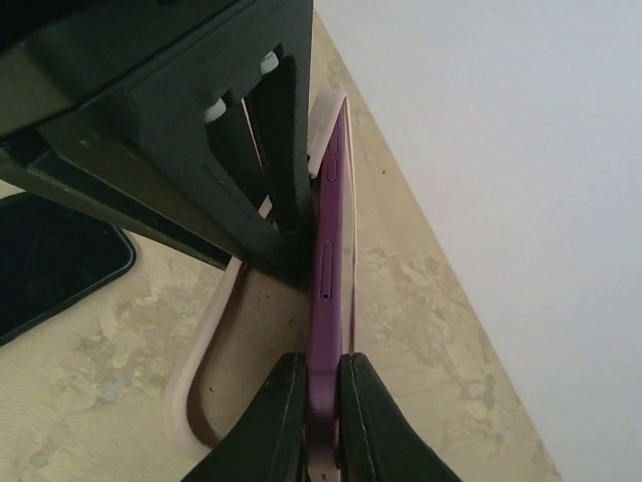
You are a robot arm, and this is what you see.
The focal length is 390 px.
(1) Which one is deeper in the image, pixel x=163, y=444 or pixel x=297, y=118?
Solution: Pixel x=163, y=444.
(2) In this picture, how far from the camera is pixel x=602, y=132?
Solution: Around 15.4in.
(3) From this vantage point, how far off is pixel x=572, y=403?
Solution: Around 19.6in.
(4) What's the camera depth reading for pixel x=479, y=259?
Solution: Around 20.4in.
(5) Range to pixel x=542, y=24?
Solution: Around 15.5in.
(6) Would you say pixel x=75, y=299 sits under 7in away from the camera? True or false?
Solution: False.
